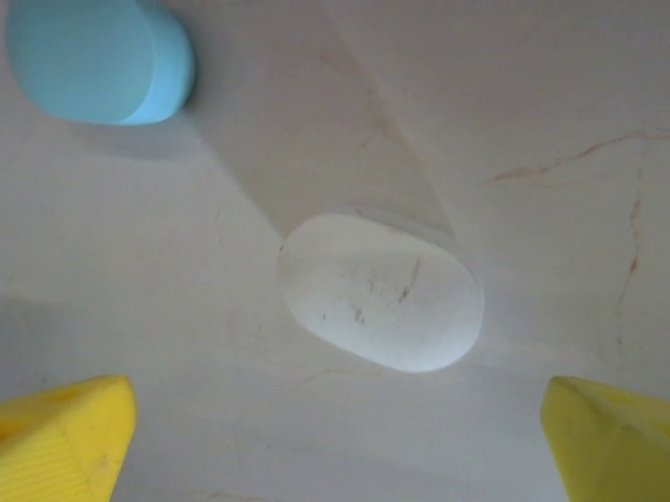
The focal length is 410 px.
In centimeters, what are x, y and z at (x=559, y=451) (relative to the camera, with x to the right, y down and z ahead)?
(4.9, 4.3, 8.8)

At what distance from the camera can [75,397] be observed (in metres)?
0.078

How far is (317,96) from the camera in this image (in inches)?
5.04

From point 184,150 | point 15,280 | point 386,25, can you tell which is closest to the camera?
point 386,25

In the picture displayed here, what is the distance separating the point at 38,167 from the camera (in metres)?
0.174

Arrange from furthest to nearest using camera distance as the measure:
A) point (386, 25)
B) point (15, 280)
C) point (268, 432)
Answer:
point (15, 280), point (268, 432), point (386, 25)

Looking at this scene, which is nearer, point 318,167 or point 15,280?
point 318,167

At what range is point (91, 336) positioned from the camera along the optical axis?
19.2 cm

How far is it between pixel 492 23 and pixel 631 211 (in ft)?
0.206

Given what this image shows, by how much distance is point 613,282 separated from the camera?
0.115 m

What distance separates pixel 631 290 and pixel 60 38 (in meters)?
0.182

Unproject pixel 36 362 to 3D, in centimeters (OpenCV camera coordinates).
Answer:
(-15.4, 5.8, 21.2)

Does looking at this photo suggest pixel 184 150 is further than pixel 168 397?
No

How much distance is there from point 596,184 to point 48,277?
222mm

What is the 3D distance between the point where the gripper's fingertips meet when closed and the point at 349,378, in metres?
0.060

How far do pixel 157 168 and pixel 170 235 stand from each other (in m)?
0.026

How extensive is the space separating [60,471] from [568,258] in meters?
0.130

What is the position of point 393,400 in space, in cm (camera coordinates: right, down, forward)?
(2.2, 5.4, 14.9)

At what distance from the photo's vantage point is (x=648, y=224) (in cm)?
10.9

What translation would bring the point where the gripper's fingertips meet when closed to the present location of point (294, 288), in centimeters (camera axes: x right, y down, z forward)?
(-1.3, -2.2, 3.4)

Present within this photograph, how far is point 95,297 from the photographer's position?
184 millimetres

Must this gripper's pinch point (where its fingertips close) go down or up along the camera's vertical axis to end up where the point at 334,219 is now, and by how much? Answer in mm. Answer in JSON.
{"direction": "up", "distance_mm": 43}

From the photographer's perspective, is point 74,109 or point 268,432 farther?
point 268,432

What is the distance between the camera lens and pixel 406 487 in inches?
6.20

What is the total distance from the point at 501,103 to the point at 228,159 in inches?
3.51

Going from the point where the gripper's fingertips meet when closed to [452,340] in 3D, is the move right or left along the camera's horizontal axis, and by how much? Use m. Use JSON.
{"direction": "right", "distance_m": 0.033}

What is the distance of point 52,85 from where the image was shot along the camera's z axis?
0.422 ft
